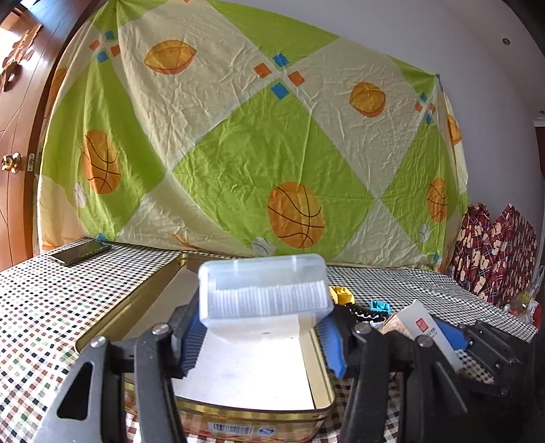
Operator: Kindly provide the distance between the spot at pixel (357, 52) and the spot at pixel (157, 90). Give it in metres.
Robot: Best guess: 0.604 m.
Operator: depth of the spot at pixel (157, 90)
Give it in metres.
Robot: Close to 0.420 m.
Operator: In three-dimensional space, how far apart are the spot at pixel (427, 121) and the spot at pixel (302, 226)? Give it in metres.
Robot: It comes to 0.625 m.
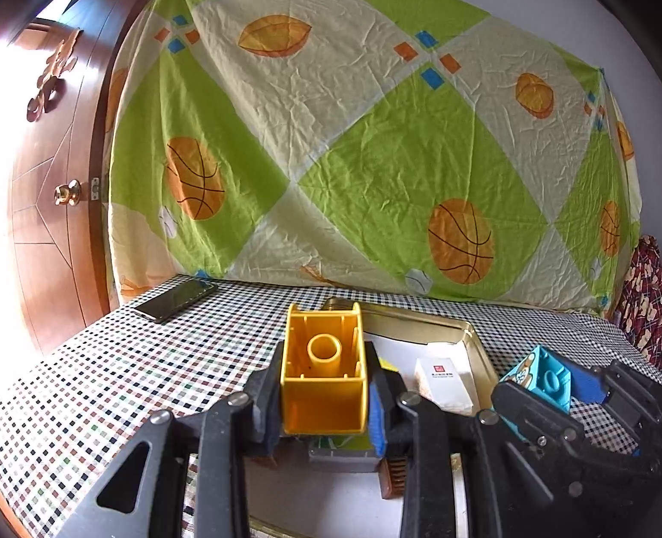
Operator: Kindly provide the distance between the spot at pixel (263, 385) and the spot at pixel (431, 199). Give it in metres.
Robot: Best guess: 0.433 m.
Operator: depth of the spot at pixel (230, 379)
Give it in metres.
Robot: Close to 0.239 m.
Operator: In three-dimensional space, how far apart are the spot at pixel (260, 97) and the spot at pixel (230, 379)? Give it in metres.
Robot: It comes to 0.443 m.
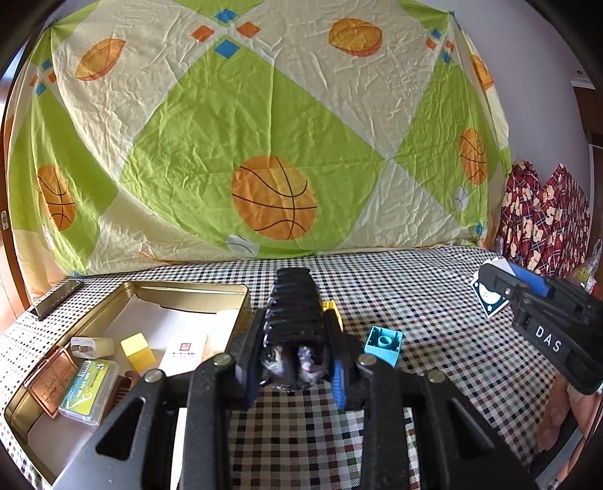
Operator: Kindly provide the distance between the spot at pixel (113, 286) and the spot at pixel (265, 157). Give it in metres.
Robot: Best guess: 0.397 m.
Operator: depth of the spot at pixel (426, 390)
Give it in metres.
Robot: Close to 0.059 m.
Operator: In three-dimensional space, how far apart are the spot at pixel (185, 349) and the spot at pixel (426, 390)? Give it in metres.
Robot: It comes to 0.201 m.
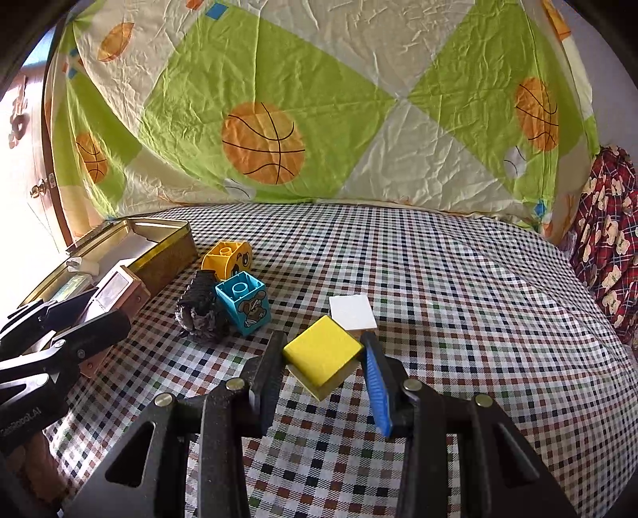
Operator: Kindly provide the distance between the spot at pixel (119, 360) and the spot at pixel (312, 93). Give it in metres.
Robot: Best guess: 0.448 m.
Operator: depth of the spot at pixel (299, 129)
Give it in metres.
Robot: Close to 0.363 m.
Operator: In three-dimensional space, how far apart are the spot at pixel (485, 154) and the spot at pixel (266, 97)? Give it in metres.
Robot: It comes to 0.403 m.
